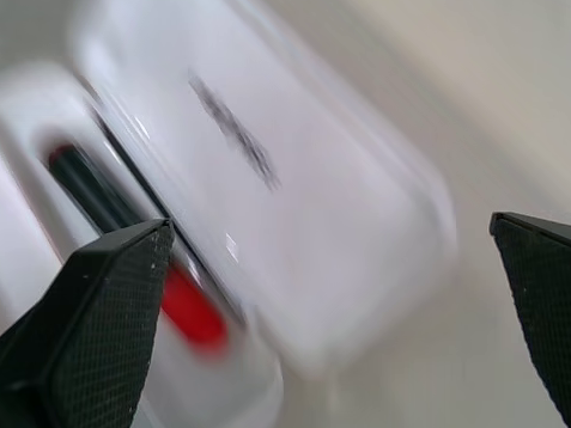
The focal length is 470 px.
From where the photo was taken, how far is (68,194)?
22.1cm

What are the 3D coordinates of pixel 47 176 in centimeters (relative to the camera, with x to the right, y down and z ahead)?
(-11.5, -1.8, 22.8)

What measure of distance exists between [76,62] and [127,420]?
0.787ft

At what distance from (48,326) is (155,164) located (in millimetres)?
180

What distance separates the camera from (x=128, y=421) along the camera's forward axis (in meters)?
0.078

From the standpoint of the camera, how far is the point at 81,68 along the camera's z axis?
0.261 m

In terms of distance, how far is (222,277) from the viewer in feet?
0.711

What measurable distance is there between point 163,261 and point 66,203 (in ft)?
0.475

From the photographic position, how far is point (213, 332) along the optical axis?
205mm

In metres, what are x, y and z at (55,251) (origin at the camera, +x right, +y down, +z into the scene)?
(-0.103, 0.017, 0.212)

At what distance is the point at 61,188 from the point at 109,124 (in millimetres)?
42

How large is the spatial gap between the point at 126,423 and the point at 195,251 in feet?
0.474

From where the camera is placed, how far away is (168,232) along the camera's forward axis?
0.105 meters

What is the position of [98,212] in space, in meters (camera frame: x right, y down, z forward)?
(-0.084, -0.001, 0.214)

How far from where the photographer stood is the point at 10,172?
22.7 cm

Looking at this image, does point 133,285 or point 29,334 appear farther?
point 133,285

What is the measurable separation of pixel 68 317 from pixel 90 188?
0.554 feet

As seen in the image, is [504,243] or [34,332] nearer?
[34,332]

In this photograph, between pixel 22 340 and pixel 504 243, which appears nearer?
pixel 22 340

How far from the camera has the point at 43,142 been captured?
236mm

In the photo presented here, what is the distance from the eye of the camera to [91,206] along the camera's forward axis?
0.215m
